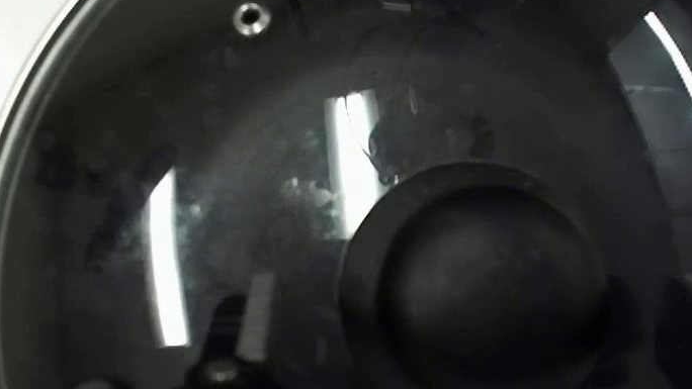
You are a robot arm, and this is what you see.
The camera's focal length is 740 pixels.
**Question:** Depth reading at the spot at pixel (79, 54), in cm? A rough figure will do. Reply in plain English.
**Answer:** The range from the camera to the spot at pixel (79, 54) is 22 cm.

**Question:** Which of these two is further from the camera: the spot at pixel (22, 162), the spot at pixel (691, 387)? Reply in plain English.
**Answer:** Comparing how far the spot at pixel (22, 162) and the spot at pixel (691, 387) are from the camera, the farther is the spot at pixel (22, 162).

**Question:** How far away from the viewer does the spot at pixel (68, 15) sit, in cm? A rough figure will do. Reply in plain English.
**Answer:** Along the camera's viewing axis, the spot at pixel (68, 15) is 21 cm out.

